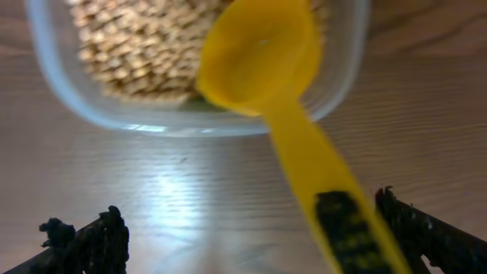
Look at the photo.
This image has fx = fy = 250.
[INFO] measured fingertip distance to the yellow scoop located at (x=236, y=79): 8 cm
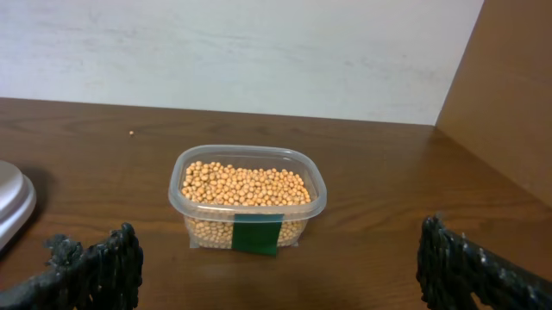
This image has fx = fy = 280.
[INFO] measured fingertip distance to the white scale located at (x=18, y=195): 32 cm
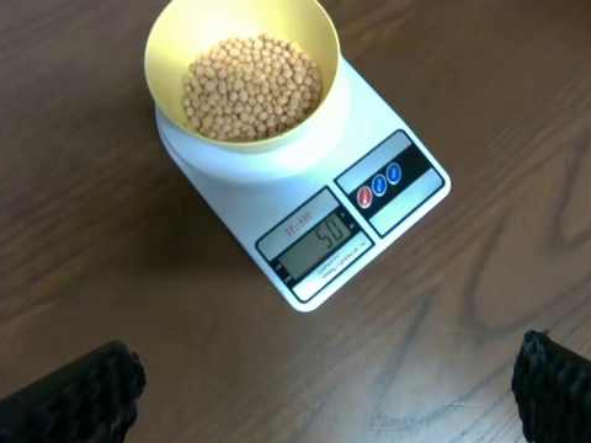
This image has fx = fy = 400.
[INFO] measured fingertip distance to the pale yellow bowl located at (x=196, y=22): 26 cm
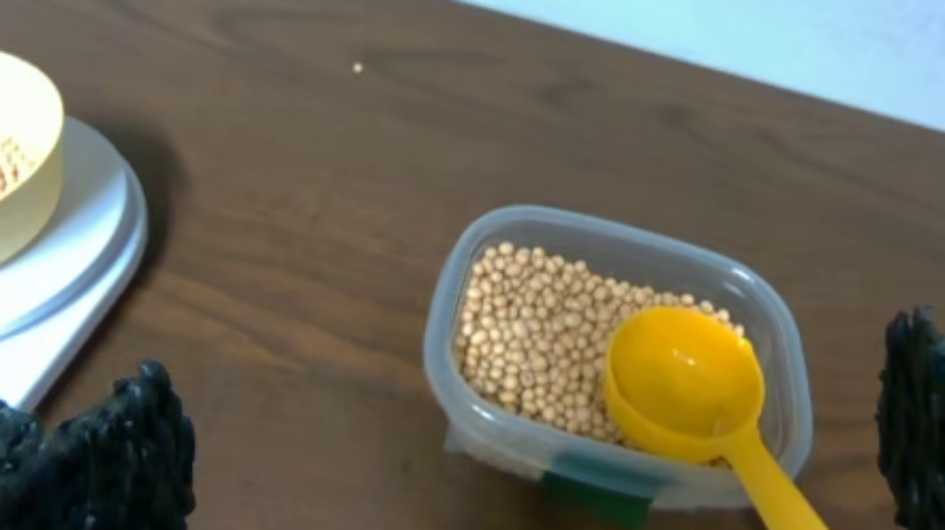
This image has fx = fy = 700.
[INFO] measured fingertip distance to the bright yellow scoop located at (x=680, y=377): 21 cm
